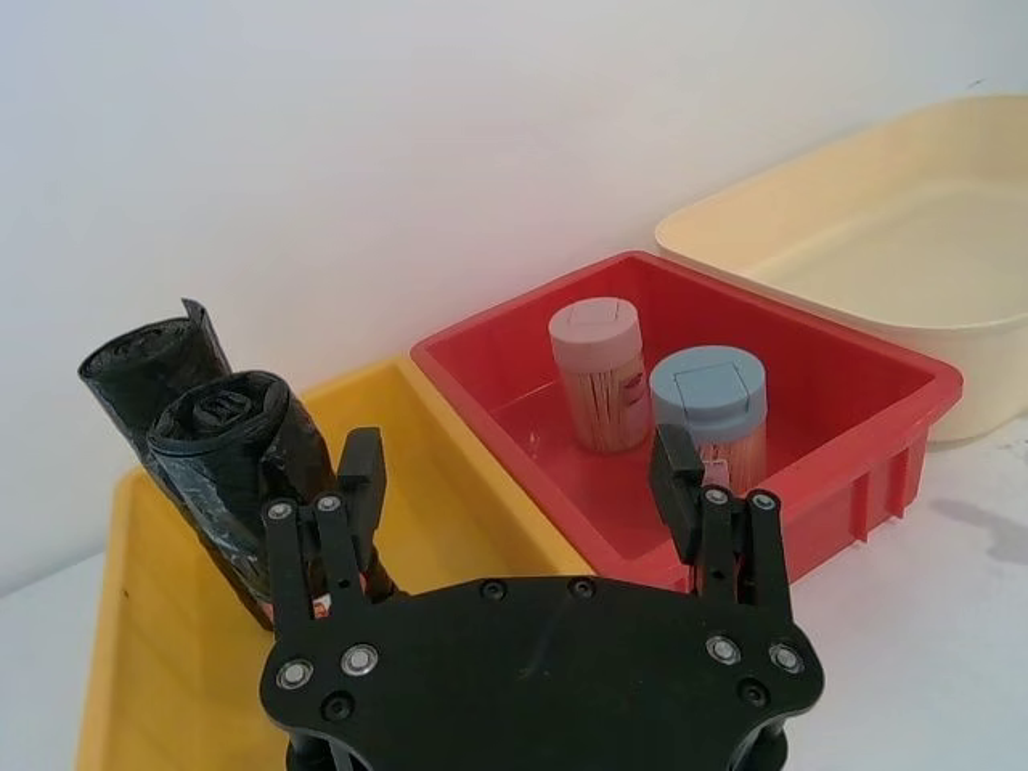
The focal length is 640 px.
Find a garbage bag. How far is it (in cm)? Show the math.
Location: (236, 442)
Edges: (197, 519), (316, 432)
Apparent size = sqrt((316 - 197)**2 + (519 - 432)**2) = 147 px
Actual size ~ 4.2 cm
Depth = focal length * actual size / apparent size = 640 * 4.2 / 147 = 18.3 cm
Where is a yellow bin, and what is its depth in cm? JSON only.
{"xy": [180, 651], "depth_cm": 29.1}
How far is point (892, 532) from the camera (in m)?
0.281
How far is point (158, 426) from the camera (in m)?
0.179
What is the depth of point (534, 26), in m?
0.401
